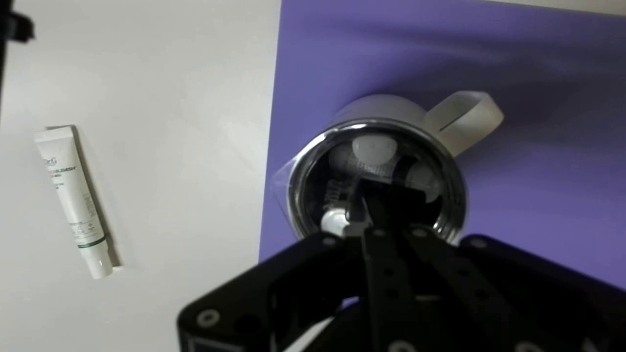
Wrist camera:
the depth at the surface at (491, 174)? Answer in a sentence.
In this image, the depth of the surface at (491, 174) is roughly 25.1 centimeters.
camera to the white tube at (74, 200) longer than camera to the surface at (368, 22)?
Yes
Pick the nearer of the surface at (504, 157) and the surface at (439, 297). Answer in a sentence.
Looking at the surface at (504, 157) and the surface at (439, 297), what sits nearer the lens is the surface at (439, 297).
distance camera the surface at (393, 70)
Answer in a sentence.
The range from the camera to the surface at (393, 70) is 24.1 centimeters.
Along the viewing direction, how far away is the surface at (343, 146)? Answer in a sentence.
Looking through the camera, the surface at (343, 146) is about 17.3 centimeters away.
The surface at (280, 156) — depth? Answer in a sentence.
The depth of the surface at (280, 156) is 28.0 centimeters.
